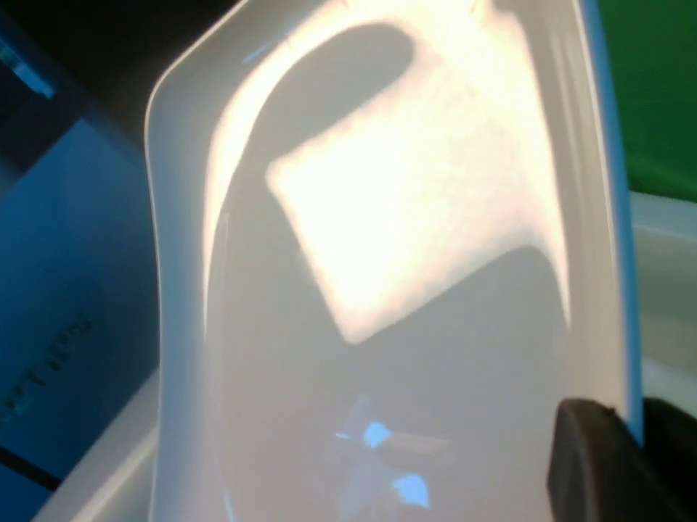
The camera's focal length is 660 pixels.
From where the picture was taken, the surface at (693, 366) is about 42.9 centimetres away.
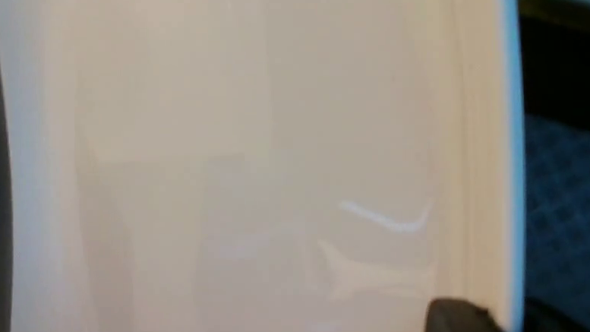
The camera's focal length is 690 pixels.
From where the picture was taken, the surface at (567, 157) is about 31.4 centimetres away.
